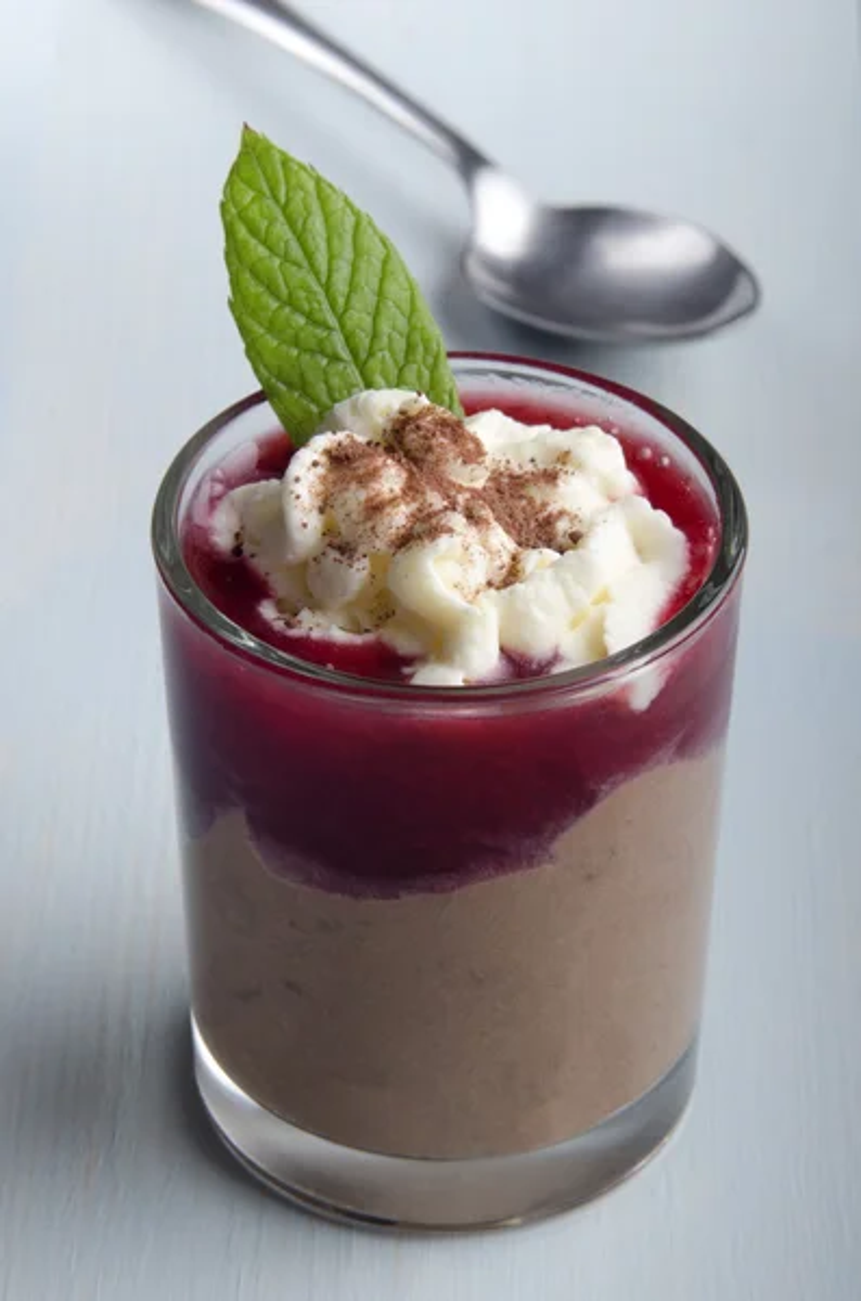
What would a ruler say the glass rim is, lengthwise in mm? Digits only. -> 59
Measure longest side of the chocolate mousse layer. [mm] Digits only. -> 55
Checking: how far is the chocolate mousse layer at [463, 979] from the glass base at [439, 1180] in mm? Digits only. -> 32
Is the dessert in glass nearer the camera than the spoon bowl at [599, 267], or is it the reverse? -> dessert in glass
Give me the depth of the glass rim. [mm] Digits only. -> 314
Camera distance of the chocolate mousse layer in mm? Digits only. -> 339
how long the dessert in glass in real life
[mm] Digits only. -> 90
